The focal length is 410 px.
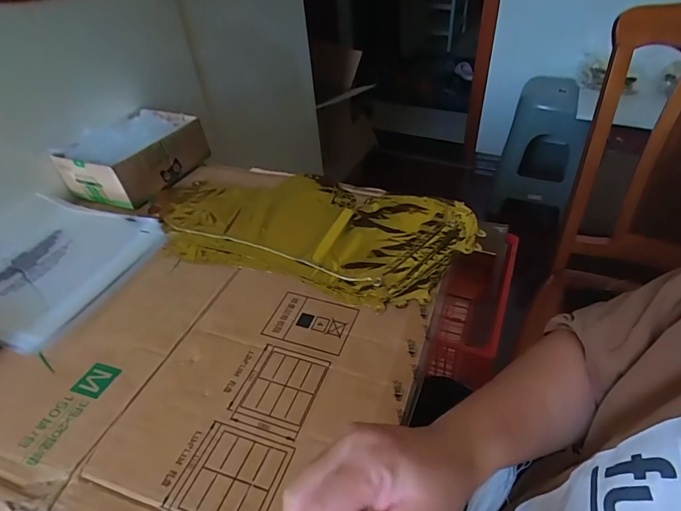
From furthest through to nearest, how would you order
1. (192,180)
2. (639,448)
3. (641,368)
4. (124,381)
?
(192,180) → (124,381) → (641,368) → (639,448)

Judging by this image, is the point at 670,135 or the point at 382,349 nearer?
the point at 382,349

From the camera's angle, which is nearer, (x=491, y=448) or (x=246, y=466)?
(x=491, y=448)

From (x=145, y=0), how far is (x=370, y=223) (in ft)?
1.795

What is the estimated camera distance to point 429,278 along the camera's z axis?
495 millimetres

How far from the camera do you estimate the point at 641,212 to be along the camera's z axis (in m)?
0.983

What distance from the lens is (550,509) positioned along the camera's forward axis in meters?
0.272

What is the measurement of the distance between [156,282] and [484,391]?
1.335ft

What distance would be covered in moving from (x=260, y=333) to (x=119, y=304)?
0.177 metres

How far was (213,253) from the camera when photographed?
0.555m

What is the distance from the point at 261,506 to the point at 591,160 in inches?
41.51

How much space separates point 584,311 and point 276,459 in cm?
29.5

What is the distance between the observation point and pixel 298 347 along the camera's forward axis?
0.432 metres

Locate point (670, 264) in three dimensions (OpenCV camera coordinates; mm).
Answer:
(809, 23, 927)

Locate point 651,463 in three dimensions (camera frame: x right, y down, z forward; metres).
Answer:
(0.162, 0.109, 0.194)

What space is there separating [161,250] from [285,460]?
34.7cm

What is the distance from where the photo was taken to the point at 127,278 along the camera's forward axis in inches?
21.15

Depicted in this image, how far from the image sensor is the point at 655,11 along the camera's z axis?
0.763m

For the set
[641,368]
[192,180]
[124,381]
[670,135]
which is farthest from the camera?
[670,135]

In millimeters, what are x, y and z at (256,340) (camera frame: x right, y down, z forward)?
(-88, 92, 443)

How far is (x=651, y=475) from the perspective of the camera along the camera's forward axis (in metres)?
0.191

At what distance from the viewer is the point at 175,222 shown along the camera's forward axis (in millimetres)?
618

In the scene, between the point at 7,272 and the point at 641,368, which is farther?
the point at 7,272
